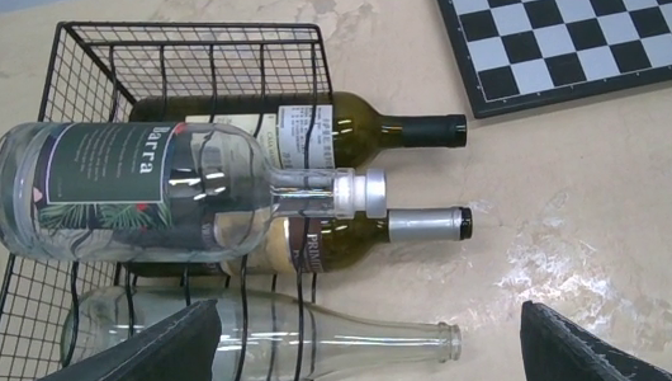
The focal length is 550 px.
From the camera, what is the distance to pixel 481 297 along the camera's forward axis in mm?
481

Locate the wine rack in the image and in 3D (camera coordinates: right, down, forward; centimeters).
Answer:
(181, 62), at (-16.0, -13.3, 60.2)

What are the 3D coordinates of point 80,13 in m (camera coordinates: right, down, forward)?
(-0.276, -0.192, 0.637)

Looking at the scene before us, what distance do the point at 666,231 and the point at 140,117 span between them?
0.496 meters

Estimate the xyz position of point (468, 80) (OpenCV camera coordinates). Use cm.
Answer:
(13.4, -11.0, 54.1)

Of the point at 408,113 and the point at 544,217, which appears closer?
the point at 544,217

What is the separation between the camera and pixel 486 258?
1.620ft

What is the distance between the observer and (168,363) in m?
0.114

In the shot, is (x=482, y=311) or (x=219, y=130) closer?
(x=219, y=130)

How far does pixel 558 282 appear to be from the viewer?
47.9 centimetres

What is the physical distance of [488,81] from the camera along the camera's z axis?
21.17 inches

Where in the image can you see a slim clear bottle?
(360,340)

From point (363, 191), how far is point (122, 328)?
0.728 feet

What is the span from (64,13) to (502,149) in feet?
1.629

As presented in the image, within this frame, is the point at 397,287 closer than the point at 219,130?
No

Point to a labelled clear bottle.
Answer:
(131, 189)

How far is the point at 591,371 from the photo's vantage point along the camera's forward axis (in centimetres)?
8.9

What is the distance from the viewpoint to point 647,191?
19.75 inches

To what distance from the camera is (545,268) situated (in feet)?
1.590

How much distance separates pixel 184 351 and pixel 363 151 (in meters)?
0.367
